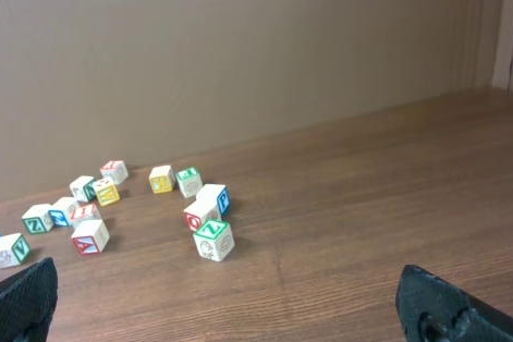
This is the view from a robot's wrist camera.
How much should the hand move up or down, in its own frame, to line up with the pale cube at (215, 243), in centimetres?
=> 17.0cm down
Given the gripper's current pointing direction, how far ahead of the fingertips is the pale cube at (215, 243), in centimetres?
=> 22.5cm
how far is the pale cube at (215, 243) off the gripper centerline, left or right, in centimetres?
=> 1.4cm left
